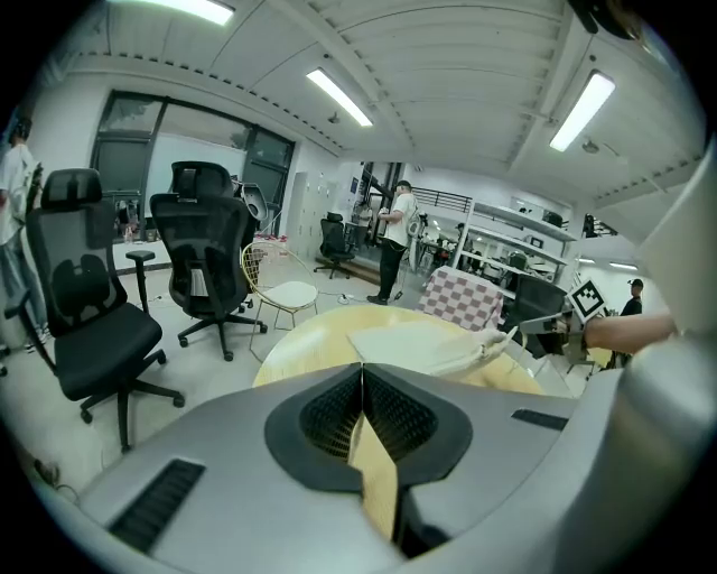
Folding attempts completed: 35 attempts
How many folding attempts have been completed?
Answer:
A total of 35 attempts have been completed.
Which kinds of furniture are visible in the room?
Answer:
Office chairs, a wire-backed chair, a round table and shelves.
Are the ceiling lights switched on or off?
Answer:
The ceiling lights are switched on.
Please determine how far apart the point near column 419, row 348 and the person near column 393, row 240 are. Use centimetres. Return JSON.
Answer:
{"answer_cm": 193}
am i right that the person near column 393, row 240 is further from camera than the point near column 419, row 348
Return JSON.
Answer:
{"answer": true}
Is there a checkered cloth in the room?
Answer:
Yes, there is.
